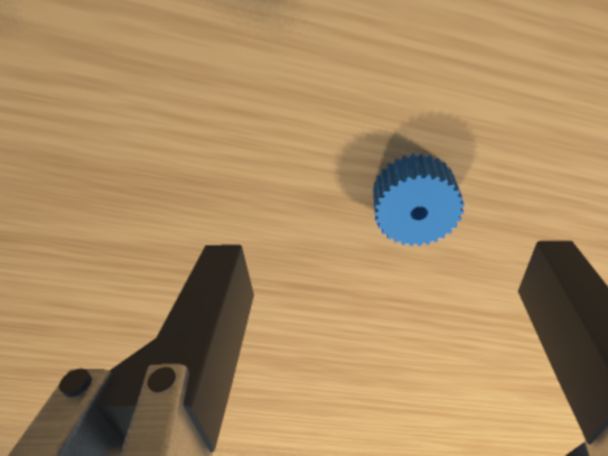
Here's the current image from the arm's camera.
- remaining TCP advance to the gear at pixel [414, 190]: 6.3 centimeters
- fingertip-to-point [447, 52] lateral offset: 2.8 centimeters right
- required lateral move for the gear at pixel [414, 190]: right
- TCP lateral offset to point [103, 188]: 13.0 centimeters left
- jaw tips to point [103, 188] forward along the approach axis: 8.3 centimeters
- jaw tips to point [447, 52] forward along the approach axis: 8.2 centimeters
